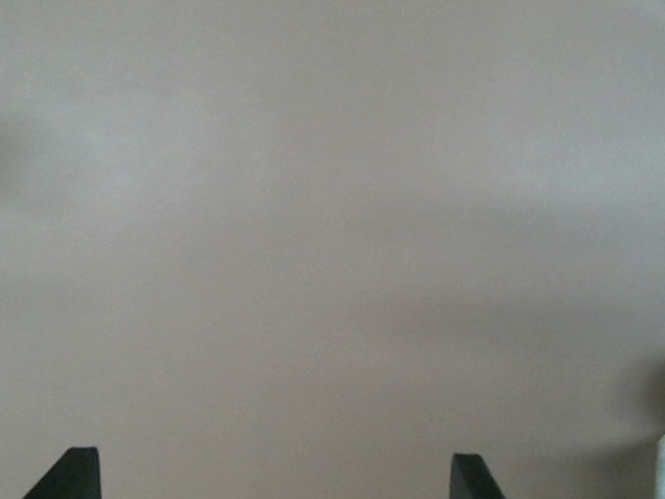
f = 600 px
distance from camera to the surface at (427,185): 53.9 cm
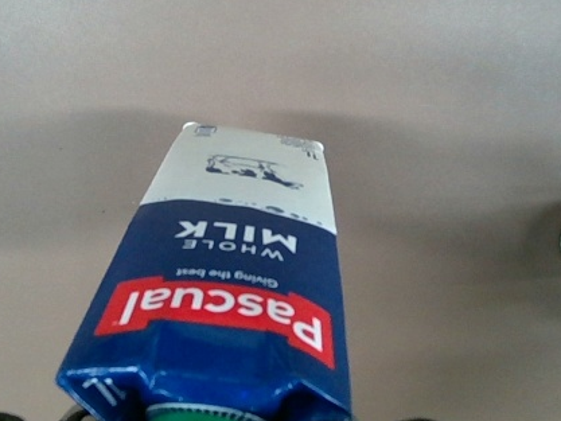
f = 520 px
distance from camera to the carton at (232,304): 12.7 cm
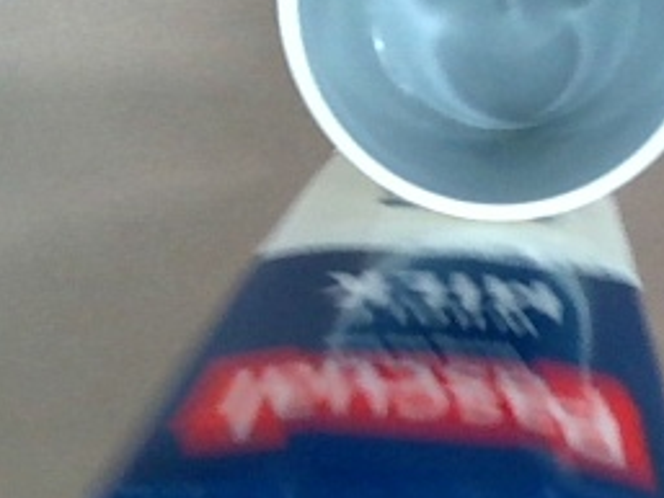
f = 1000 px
distance from camera to the milk at (427,432): 11.9 cm
